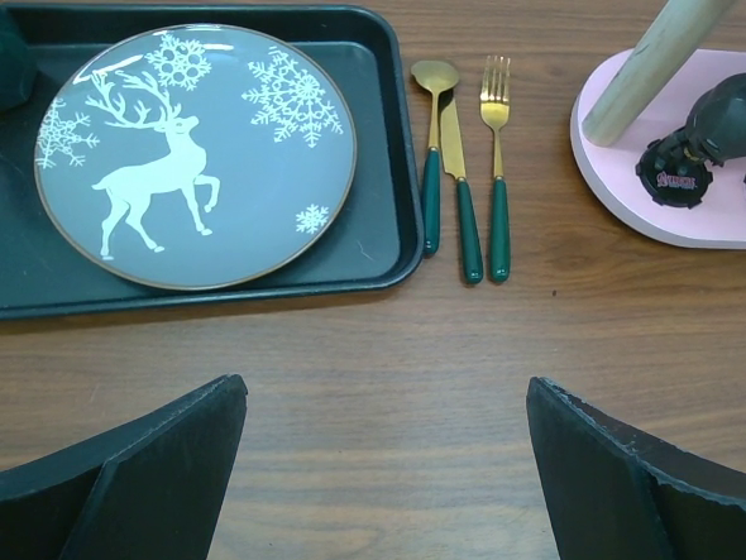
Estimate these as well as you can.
axial distance tip to the tray at pixel x=395, y=190 - 0.23 meters
